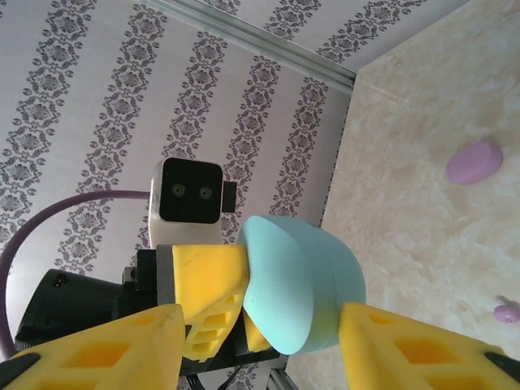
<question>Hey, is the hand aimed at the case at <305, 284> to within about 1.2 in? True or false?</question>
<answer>true</answer>
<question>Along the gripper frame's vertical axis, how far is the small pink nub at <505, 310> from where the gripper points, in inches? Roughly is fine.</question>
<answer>down: 6</answer>
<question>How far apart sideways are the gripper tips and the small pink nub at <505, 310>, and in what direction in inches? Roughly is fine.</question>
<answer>right: 10</answer>
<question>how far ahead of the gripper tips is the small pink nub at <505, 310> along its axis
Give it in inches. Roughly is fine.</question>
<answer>6</answer>
